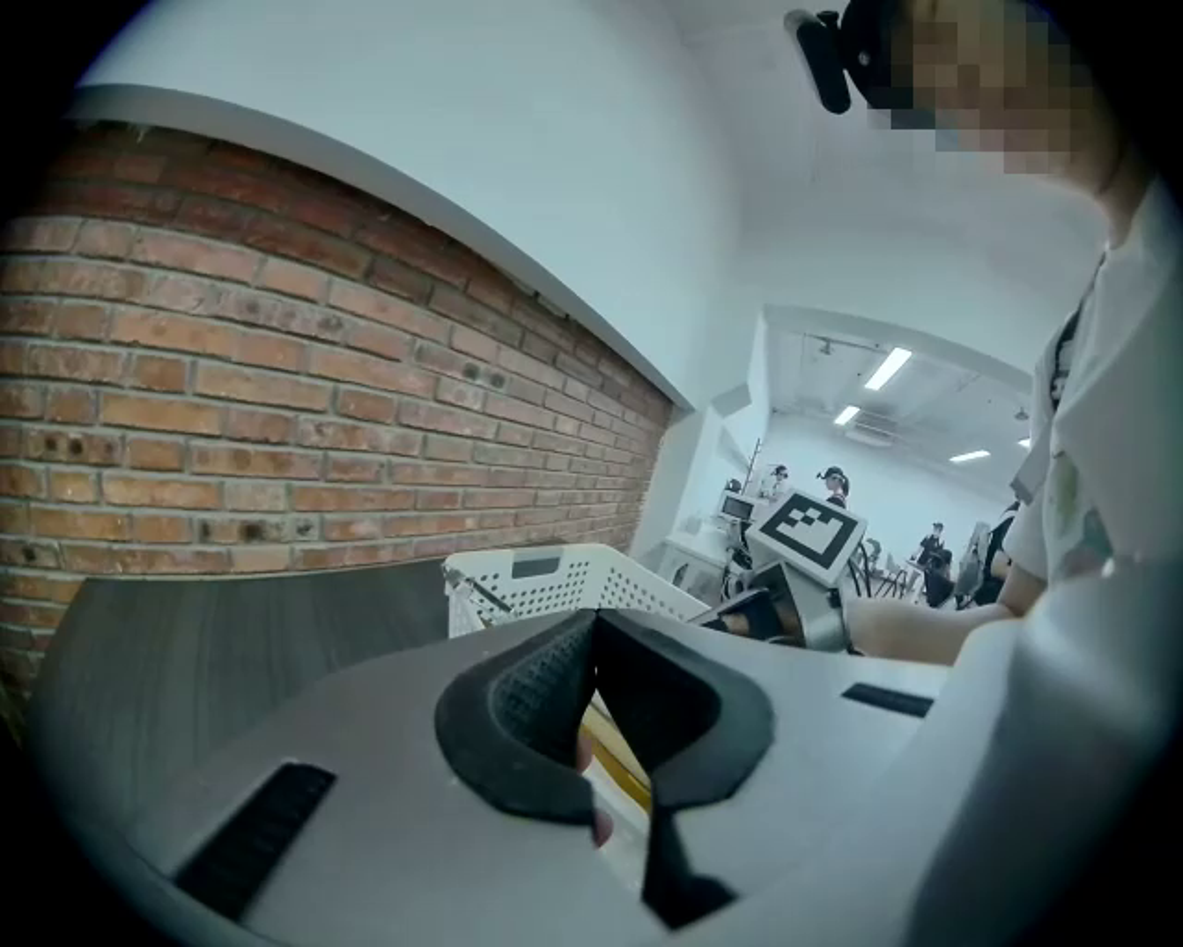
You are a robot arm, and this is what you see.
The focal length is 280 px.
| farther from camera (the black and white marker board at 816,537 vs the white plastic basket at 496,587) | the white plastic basket |
